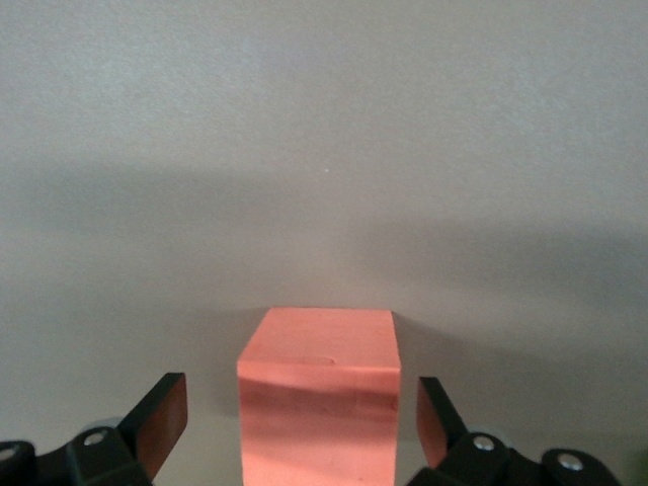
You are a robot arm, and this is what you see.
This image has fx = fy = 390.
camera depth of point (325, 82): 17.6 centimetres
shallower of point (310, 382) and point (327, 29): point (310, 382)
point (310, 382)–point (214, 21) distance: 16.0 centimetres
